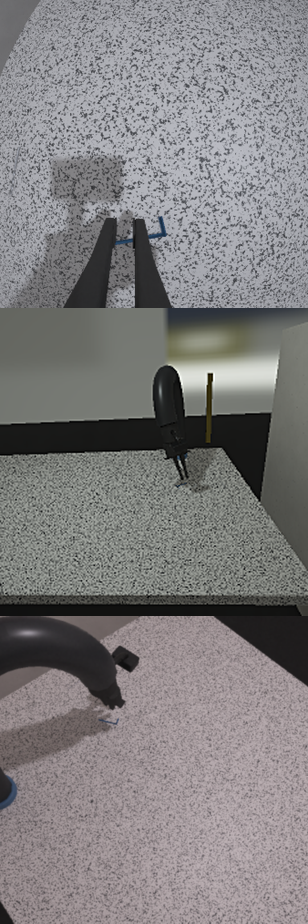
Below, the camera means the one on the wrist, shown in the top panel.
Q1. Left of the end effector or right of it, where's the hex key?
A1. right

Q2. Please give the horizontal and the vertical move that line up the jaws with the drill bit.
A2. 134 mm left / 24 mm up

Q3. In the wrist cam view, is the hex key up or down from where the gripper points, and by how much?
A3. 28 mm down

